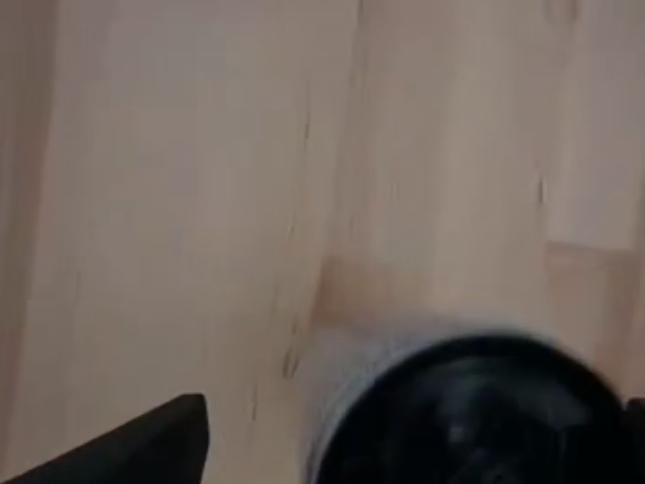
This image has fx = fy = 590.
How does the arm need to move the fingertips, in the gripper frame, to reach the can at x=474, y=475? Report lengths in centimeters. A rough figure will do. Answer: Right: 1 centimetre, then down: 0 centimetres, then back: 1 centimetre.
